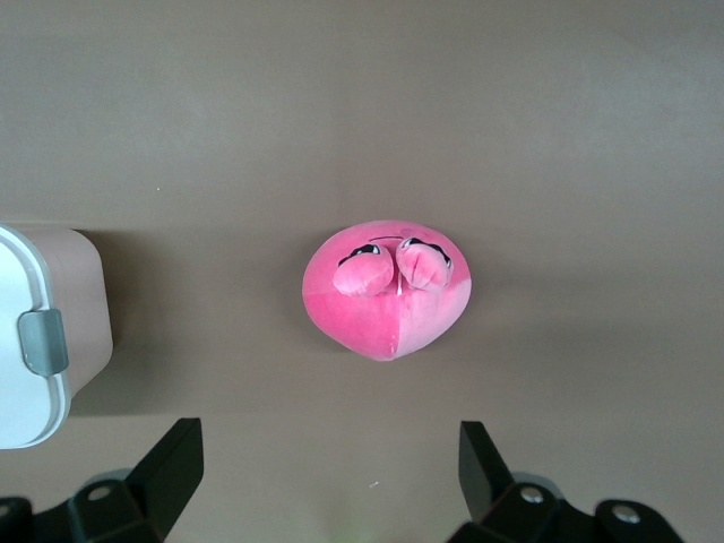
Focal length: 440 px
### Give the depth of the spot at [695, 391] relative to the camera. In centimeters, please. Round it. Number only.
60

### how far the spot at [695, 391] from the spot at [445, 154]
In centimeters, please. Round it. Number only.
47

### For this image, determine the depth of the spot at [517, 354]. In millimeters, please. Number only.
584

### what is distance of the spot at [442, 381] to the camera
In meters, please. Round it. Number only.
0.59

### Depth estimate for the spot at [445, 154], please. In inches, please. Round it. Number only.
21

